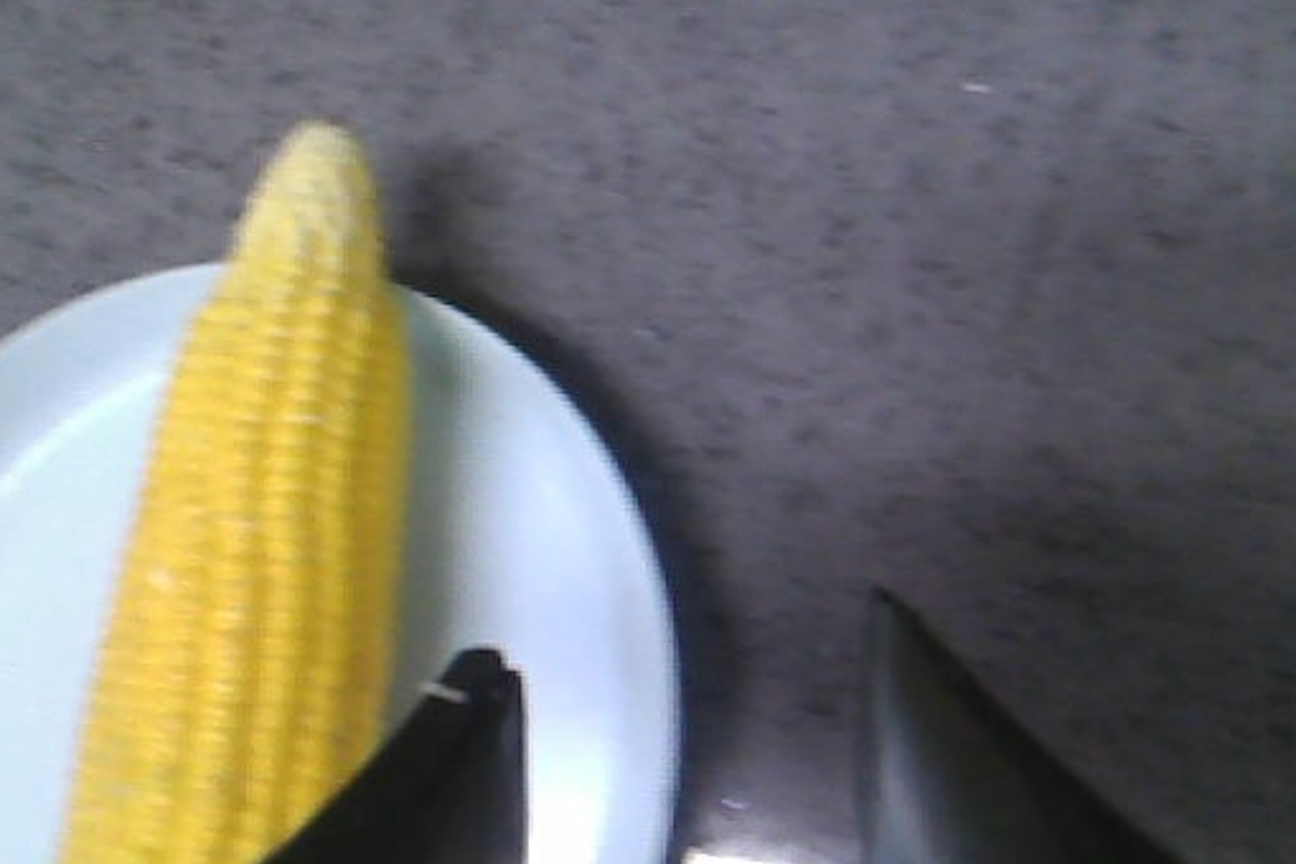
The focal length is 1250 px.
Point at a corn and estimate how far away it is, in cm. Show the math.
Pixel: (237, 700)
Endpoints: (129, 552), (391, 613)
Size in pixels = √((391 − 129)² + (613 − 552)²) = 269 px
True size ≈ 4.2 cm
Distance = focal length × true size ÷ size in pixels = 1250 × 4.2 ÷ 269 = 19.5 cm
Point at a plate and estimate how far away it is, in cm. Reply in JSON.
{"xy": [1, 494], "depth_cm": 26.5}
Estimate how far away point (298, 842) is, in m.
0.081
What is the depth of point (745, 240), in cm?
25.0
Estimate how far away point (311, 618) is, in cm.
19.5
